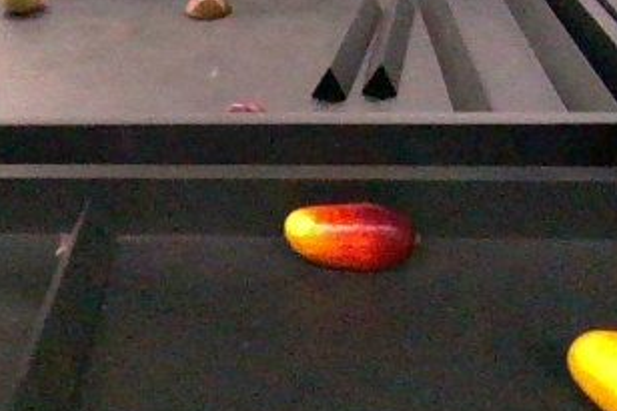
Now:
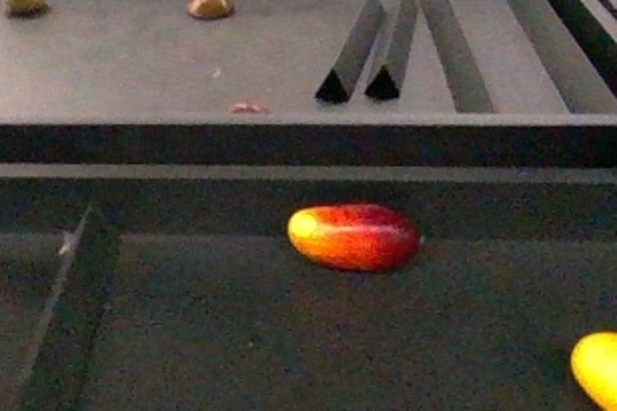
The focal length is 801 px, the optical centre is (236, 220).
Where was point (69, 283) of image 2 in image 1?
[64, 284]
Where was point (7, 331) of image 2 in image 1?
[3, 332]
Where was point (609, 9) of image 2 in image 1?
[606, 7]
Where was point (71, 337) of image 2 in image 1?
[67, 337]
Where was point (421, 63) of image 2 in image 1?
[418, 62]
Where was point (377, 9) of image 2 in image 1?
[374, 8]
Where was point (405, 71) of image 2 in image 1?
[402, 70]
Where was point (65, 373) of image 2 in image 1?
[61, 373]
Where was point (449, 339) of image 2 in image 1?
[446, 338]
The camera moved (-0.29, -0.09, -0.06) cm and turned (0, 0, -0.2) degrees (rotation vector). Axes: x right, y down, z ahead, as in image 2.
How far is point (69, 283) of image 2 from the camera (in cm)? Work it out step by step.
Match in image 1: (64, 284)
Lens distortion: small
Corrected for the turn = (64, 284) rotated by (0, 0, 0.2) degrees = (64, 283)
Shift in x = 64 - 69 = -5 px, too small to triangulate
Depth ~ 70.8 cm
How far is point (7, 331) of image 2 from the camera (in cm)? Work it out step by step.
Match in image 1: (3, 332)
Lens distortion: small
Corrected for the turn = (3, 332) rotated by (0, 0, 0.2) degrees = (3, 331)
Shift in x = 3 - 7 = -4 px, too small to triangulate
Depth ~ 72.6 cm
